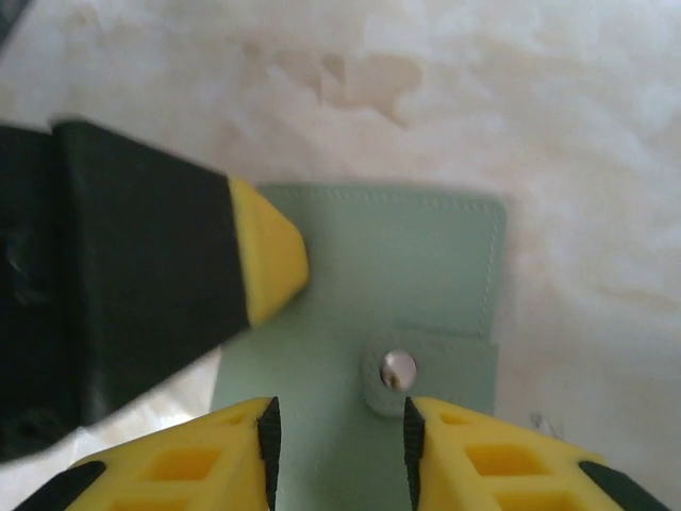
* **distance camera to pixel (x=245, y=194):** 9.8 centimetres
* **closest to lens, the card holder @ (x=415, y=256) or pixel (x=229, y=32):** the card holder @ (x=415, y=256)
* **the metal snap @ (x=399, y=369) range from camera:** 12.0 centimetres
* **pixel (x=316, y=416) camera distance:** 12.6 centimetres
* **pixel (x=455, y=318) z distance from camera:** 12.3 centimetres
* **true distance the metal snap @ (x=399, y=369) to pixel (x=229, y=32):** 15.2 centimetres
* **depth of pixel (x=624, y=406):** 11.6 centimetres
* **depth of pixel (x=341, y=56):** 15.9 centimetres
